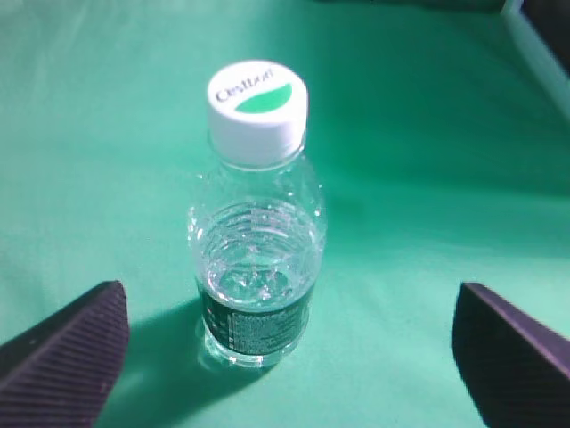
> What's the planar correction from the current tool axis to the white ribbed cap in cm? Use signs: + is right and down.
(-1.0, -5.4)
